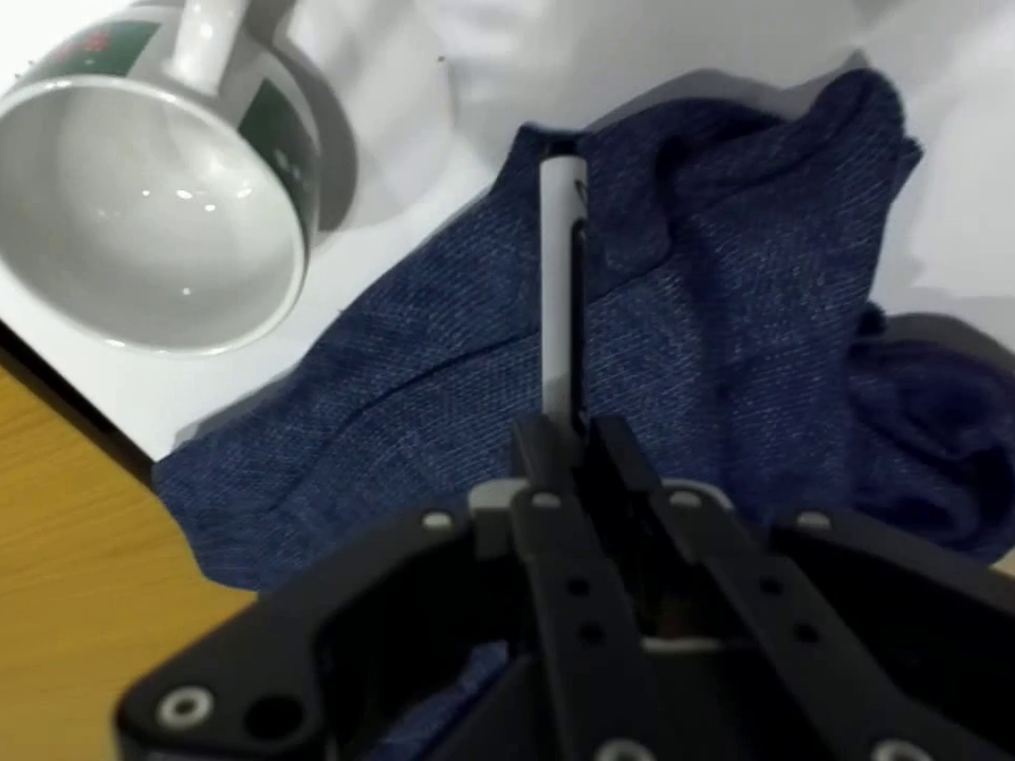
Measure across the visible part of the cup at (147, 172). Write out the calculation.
Actual size: about 12.2 cm
Endpoints: (67, 40), (250, 340)
Size in the image = sqrt((250 - 67)^2 + (340 - 40)^2) = 351 px
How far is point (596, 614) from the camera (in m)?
0.093
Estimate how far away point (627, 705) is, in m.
0.076
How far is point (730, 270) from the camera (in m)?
0.323
